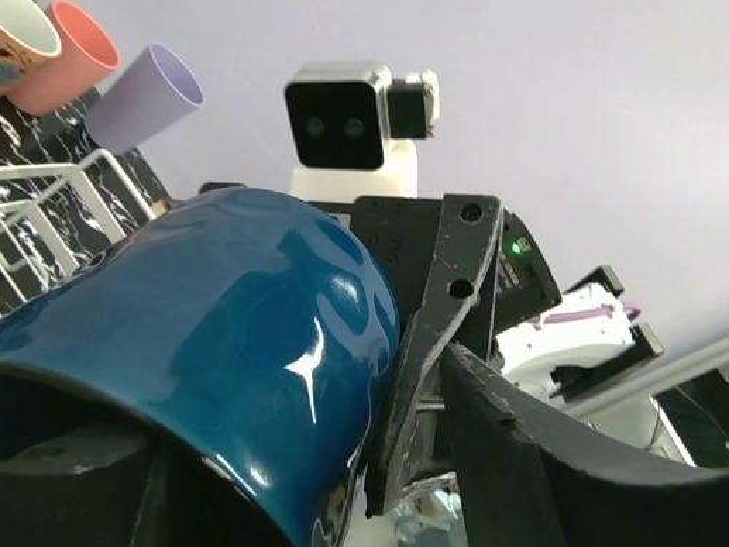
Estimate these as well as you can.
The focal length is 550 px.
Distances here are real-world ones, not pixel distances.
**Question:** How far are the point at (145,251) and the point at (537,472) from each other?
**Answer:** 8.7 cm

**Question:** Which one's further back, the point at (145,251) or the point at (506,299)?
**Answer:** the point at (506,299)

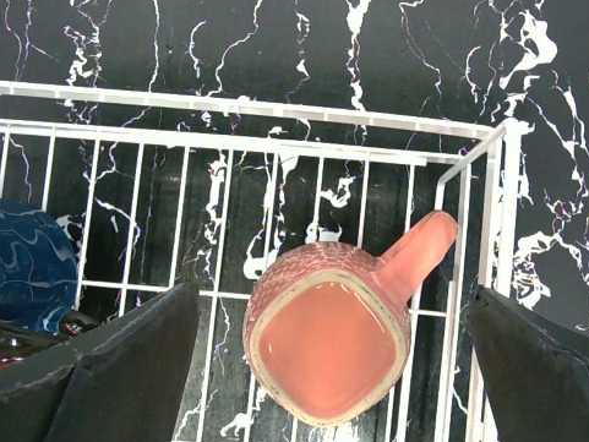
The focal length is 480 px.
**Question:** How far are the point at (185,115) and the point at (274,295) from each other?
**Answer:** 20.3 cm

**Question:** Which one's further back, the point at (414,181) or the point at (274,295)?
**Answer:** the point at (414,181)

